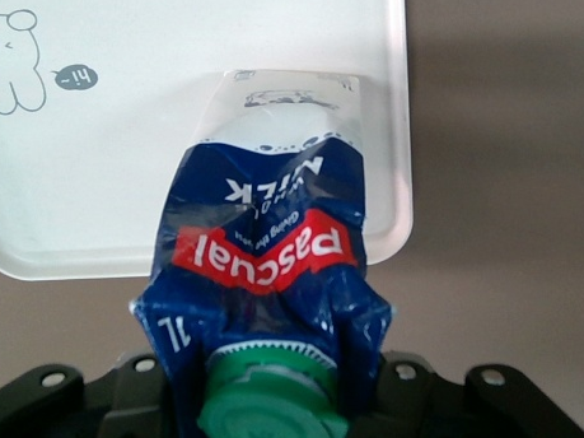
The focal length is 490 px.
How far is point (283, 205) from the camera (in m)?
0.142
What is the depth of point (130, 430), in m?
0.089
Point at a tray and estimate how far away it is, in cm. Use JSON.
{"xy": [110, 32], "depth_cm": 29.6}
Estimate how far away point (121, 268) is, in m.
0.356
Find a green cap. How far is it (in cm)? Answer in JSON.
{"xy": [269, 395], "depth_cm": 10.3}
